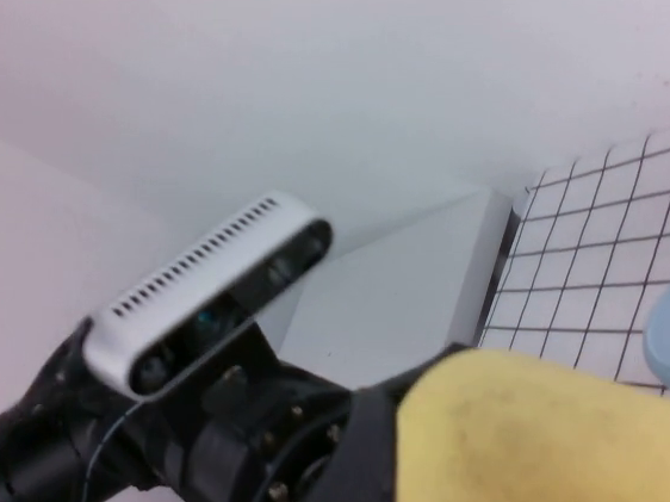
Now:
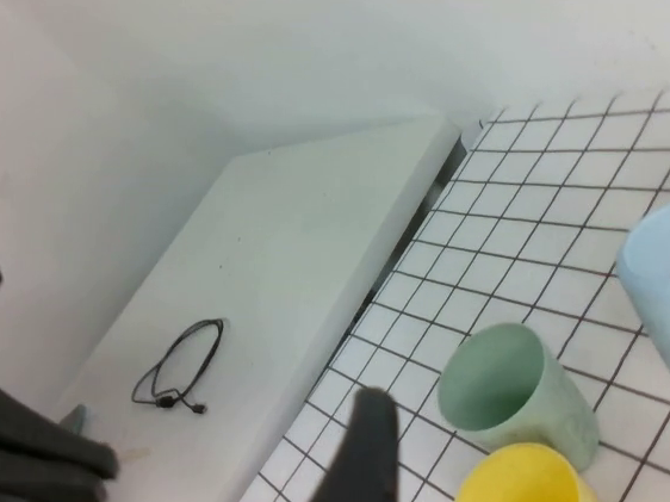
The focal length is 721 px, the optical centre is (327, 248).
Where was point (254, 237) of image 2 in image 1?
[343, 349]
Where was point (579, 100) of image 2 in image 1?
[615, 148]
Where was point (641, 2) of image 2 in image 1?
[636, 46]
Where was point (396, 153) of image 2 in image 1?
[454, 237]
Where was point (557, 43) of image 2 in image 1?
[570, 102]
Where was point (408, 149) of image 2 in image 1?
[464, 231]
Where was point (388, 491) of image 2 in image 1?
on the gripper
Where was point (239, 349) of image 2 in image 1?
hidden
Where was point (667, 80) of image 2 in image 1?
out of view
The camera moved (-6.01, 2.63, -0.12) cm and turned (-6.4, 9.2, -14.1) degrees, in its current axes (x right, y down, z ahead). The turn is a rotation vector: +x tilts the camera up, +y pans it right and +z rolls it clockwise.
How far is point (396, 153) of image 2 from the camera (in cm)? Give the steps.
Same point in image 1: (454, 237)
Lens distortion: small
With the camera's turn undone = (454, 237) rotated by (6.4, -9.2, 14.1) degrees = (347, 174)
Disparity in x = 347 - 396 = -49 px
Pixels from centre = 347 - 327 = 20 px
Depth = (focal length * move right - pixels from centre * move ahead) / disparity = (721 * (-6.01) - 20 * (-0.12)) / (-49) = (-4333.21 - (-2.4)) / (-49) = -4330.81 / (-49) = 88.4 cm
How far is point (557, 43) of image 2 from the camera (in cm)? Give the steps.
Same point in image 1: (570, 102)
Lens distortion: small
With the camera's turn undone = (570, 102) rotated by (6.4, -9.2, 14.1) degrees = (489, 74)
Disparity in x = 489 - 557 = -68 px
Pixels from centre = 489 - 327 = 162 px
Depth = (focal length * move right - pixels from centre * move ahead) / disparity = (721 * (-6.01) - 162 * (-0.12)) / (-68) = (-4333.21 - (-19.44)) / (-68) = -4313.77 / (-68) = 63.4 cm
